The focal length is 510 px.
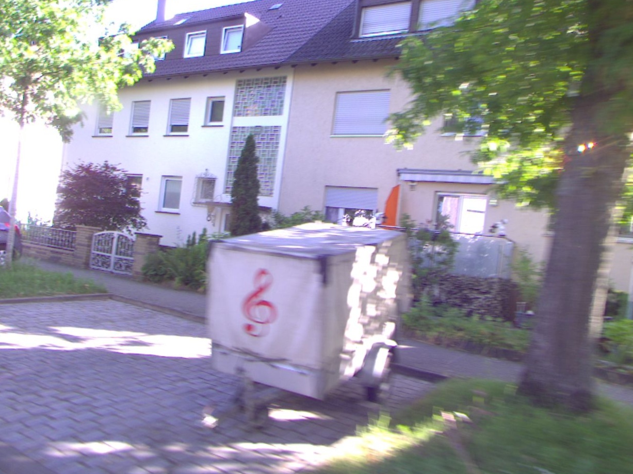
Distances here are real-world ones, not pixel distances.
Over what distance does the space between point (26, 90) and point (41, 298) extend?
3857 millimetres

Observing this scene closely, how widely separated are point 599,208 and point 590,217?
0.11 meters

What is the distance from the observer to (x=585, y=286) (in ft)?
14.5

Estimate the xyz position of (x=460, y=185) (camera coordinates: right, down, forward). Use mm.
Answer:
(3762, -1284, 13386)

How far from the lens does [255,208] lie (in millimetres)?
14409

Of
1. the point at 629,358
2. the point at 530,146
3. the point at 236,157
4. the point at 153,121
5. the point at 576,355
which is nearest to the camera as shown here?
the point at 576,355

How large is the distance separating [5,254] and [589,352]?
31.2 feet

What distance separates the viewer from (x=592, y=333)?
440 cm

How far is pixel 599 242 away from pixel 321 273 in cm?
245

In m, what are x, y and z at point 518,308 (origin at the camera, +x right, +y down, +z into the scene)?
(4.93, 1.68, 12.38)

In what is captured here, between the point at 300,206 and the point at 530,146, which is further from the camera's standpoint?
the point at 300,206

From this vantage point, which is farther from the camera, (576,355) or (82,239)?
(82,239)

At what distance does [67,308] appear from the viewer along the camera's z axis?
8.13 m

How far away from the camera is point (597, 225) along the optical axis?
14.4 feet

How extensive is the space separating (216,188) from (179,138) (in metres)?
2.71

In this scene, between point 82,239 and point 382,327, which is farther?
point 82,239

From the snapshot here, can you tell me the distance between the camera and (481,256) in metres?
11.6

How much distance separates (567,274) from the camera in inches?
176

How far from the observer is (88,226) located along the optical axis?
1506 cm

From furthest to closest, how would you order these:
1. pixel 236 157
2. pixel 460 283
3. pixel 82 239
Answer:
pixel 236 157 > pixel 82 239 > pixel 460 283

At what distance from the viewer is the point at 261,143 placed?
1692 cm

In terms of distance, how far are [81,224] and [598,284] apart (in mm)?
14068

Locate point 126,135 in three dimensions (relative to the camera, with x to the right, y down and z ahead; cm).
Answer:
(-750, -384, 2027)
